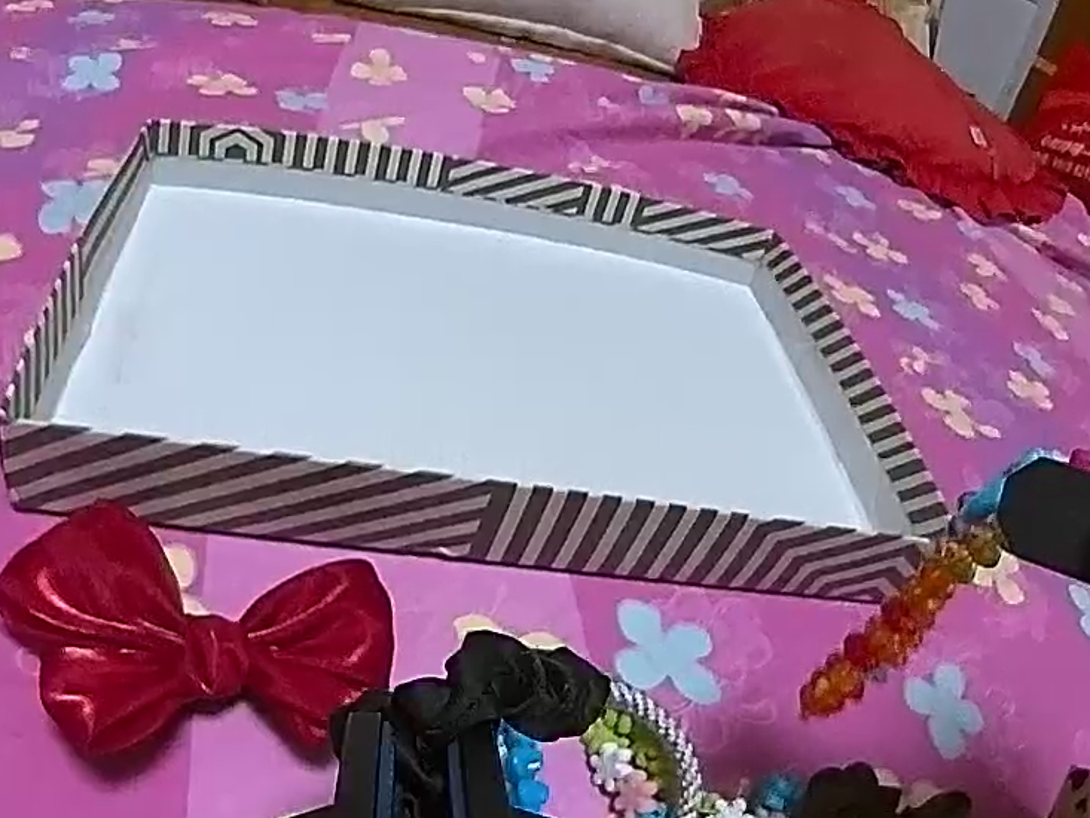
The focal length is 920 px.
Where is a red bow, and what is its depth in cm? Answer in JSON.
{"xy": [88, 592], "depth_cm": 22.7}
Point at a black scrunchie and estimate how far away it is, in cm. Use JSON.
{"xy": [550, 693], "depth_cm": 15.2}
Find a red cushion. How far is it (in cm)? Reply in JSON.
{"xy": [814, 48], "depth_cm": 78.7}
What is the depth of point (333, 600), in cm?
25.3
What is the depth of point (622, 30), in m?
0.859
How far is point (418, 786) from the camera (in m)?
0.124
